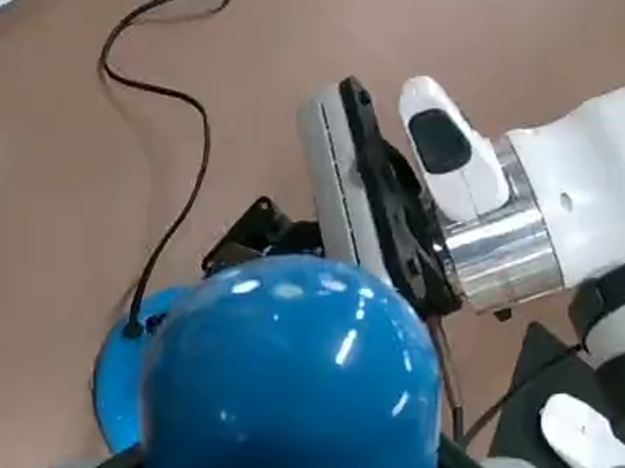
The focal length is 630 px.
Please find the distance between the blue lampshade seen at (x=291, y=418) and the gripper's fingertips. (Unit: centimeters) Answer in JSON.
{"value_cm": 5.3}

